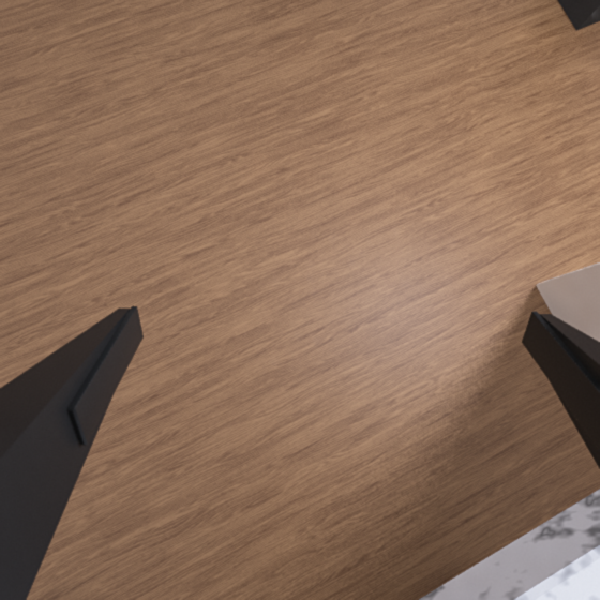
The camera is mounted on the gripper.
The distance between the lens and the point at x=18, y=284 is 0.908 m.
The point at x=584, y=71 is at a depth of 1.122 m.
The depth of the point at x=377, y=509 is 0.895 m.
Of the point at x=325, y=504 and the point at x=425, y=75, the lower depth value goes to the point at x=325, y=504.
